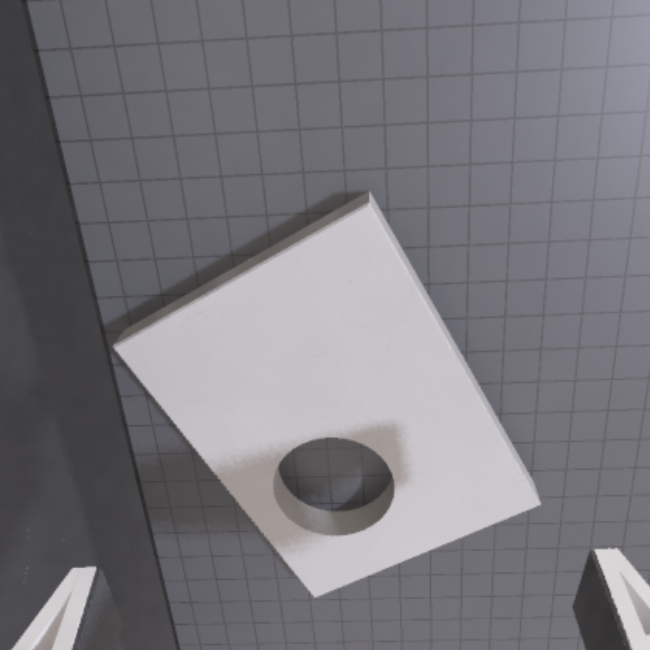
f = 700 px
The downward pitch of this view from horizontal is 66 degrees.
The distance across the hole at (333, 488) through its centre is 0.029 m.
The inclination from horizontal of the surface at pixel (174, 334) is 0 degrees.
